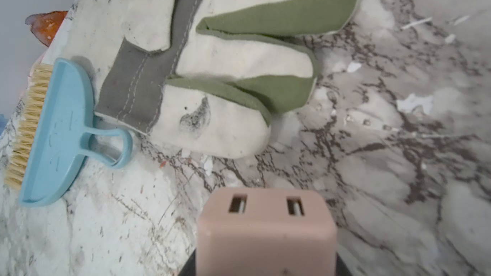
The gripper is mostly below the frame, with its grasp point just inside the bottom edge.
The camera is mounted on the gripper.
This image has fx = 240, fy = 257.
Could you tell me the side and height adjustment to line the gripper up with the pink cube charger seen at [265, 232]?
[A] right 0.2 cm and up 3.5 cm [B] right 0.2 cm and down 3.5 cm
[A]

